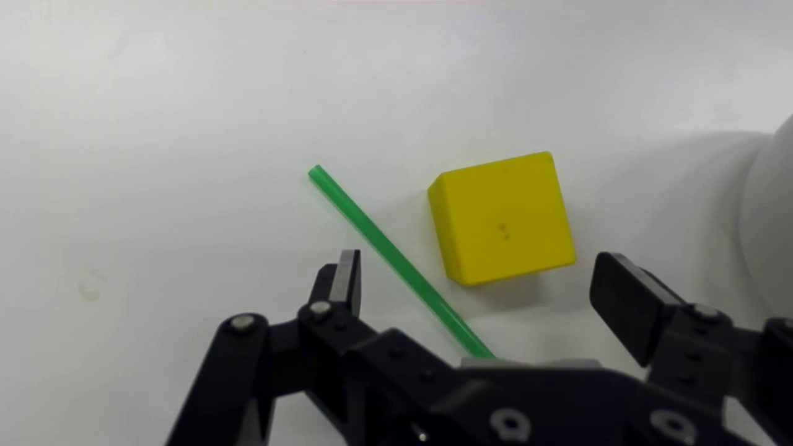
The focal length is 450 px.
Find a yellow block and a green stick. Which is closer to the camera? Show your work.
Yellow block: pixel (507, 220), depth ≈ 19.4 cm
Green stick: pixel (403, 267), depth ≈ 24.1 cm
Compare the depths: 19.4 < 24.1
Answer: yellow block
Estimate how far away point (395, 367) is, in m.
0.090
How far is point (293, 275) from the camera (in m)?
0.241
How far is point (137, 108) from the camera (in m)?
0.244
